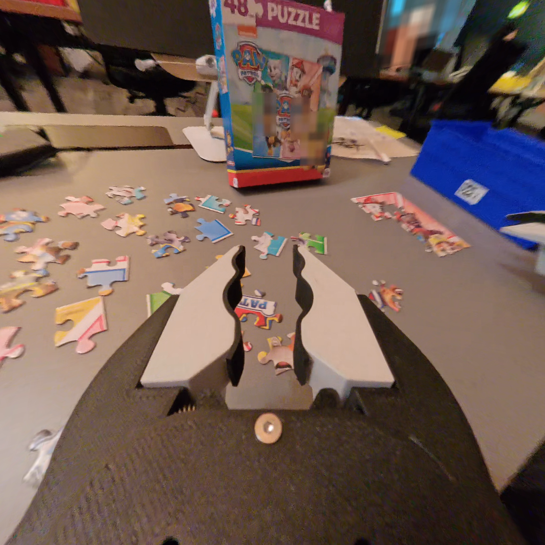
Q1. What is the distance between the camera and point 410,164?
[A] 14.1 cm
[B] 28.3 cm
[C] 57.0 cm
A1. [C]

Q2. From point 214,340, how far is point 69,315?
[A] 28.0 cm
[B] 14.1 cm
[C] 19.8 cm
A2. [C]

Q3. Estimate depth: point 214,340.
[A] 7.5 cm
[B] 11.5 cm
A3. [A]

